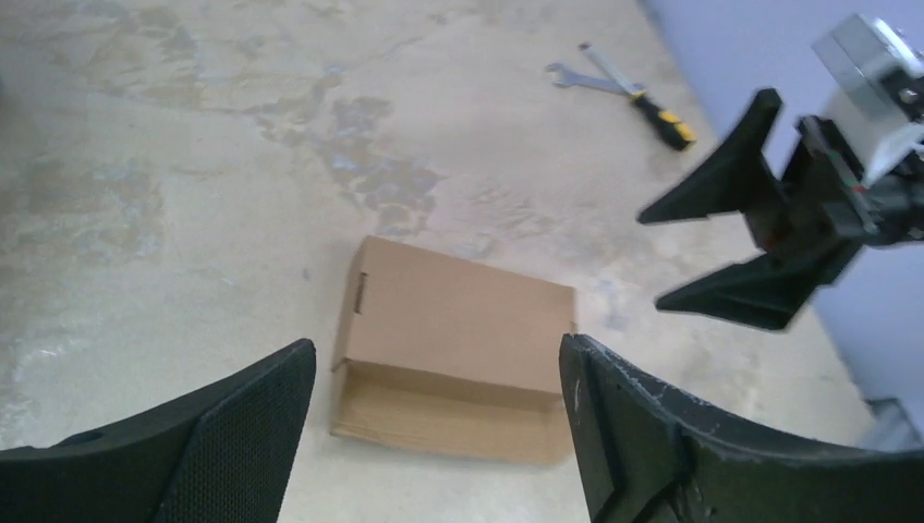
In the direction the gripper is pointing, how far off is the box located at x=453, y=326?
Options: 16.5 cm | 5.1 cm | 11.2 cm | 7.6 cm
Answer: 11.2 cm
